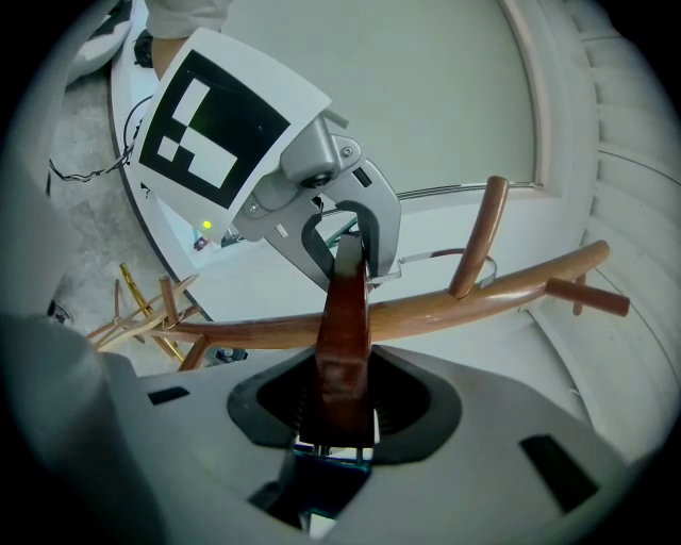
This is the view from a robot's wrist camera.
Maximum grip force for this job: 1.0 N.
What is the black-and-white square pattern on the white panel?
A fiducial marker
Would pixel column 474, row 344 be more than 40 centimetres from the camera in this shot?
Yes.
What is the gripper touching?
It appears to be holding a glossy dark reddish-brown piece that the other gripper is also at.
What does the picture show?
A fisheye view from a gripper shows a dark reddish-brown object in front of it, another grey gripper with a black-and-white marker, and a wooden rack with pegs in a white room.
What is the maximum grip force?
The maximum grip force is 1.0 N.
